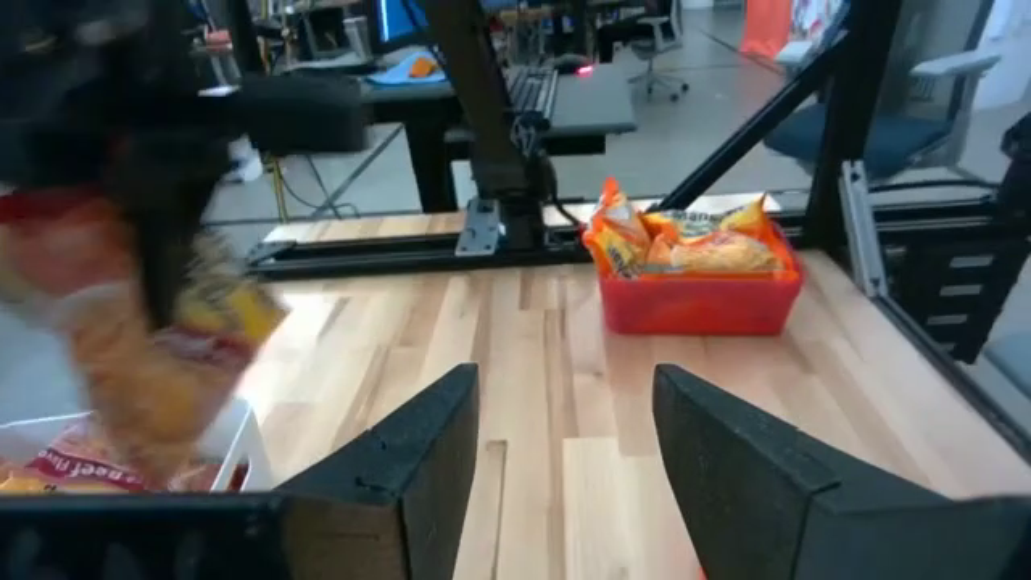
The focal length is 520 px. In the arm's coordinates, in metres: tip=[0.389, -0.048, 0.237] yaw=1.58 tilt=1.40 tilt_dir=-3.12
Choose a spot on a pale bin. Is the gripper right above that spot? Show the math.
Pale bin: pixel (97, 459)
Going straight down, the gripper lands: below the picture
Gap right in the picture: about -0.291 m
Gap up in the picture: about 0.147 m
Picture right, in the arm's axes = (cos(yaw), sin(yaw)) = (cos(1.58), sin(1.58)) = (-0.009, 1.000)
Picture up, in the arm's axes = (-sin(yaw), cos(yaw)) = (-1.000, -0.009)
Move = gap right * picture right + gap up * picture up = -0.291 * (-0.009, 1.000) + 0.147 * (-1.000, -0.009) = (-0.144, -0.292) m
New position = tip + move = (0.389, -0.048) + (-0.144, -0.292) = (0.245, -0.340) m
Distance to move = sqrt((-0.144)^2 + (-0.292)^2) = 0.326 m
Lined up (within 0.02 m)? 0.326 >= 0.02, so no
